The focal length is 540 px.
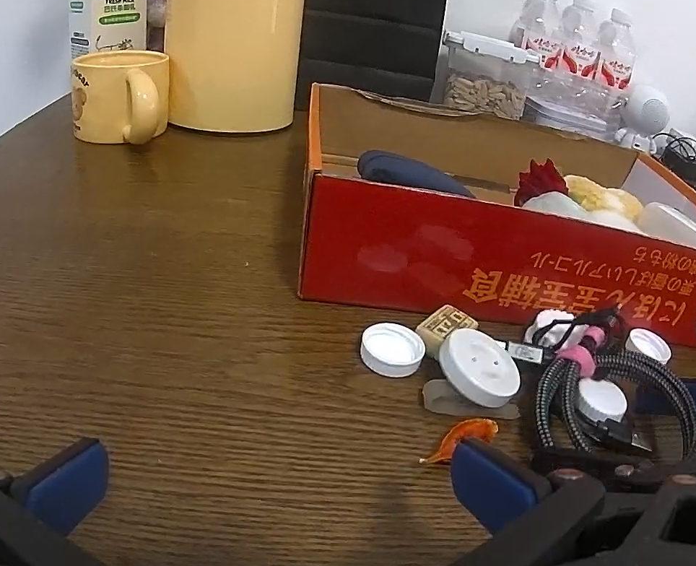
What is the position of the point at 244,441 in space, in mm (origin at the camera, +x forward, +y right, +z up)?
(200, -39, -61)

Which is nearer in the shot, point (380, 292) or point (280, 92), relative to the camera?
point (380, 292)

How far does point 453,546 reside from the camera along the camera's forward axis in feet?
0.57

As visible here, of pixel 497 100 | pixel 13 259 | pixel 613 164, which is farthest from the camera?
pixel 497 100

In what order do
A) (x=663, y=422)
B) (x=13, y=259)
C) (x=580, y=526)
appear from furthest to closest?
(x=13, y=259) → (x=663, y=422) → (x=580, y=526)

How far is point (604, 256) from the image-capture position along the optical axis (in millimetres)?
272

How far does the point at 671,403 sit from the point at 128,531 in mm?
241

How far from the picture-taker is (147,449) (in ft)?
0.61

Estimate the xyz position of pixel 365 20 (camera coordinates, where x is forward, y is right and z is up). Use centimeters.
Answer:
(59.2, 2.8, 31.3)

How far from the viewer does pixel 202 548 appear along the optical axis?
0.518 feet

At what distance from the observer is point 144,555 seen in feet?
0.49

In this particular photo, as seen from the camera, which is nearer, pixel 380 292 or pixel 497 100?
pixel 380 292

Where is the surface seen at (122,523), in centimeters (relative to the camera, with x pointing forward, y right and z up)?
(15.8, -7.5, -8.2)

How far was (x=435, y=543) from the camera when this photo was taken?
0.17 meters

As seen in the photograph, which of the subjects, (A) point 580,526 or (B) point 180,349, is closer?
(A) point 580,526

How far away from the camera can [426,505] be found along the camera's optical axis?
18.7 centimetres

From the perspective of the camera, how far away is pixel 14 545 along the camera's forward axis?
0.06 meters

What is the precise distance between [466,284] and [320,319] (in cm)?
7.9

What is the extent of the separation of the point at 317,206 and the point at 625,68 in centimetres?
66.7

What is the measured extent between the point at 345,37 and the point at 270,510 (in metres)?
0.57

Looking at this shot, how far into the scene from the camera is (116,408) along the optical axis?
0.20 m

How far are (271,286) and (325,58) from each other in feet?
1.39

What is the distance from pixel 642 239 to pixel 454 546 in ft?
0.64
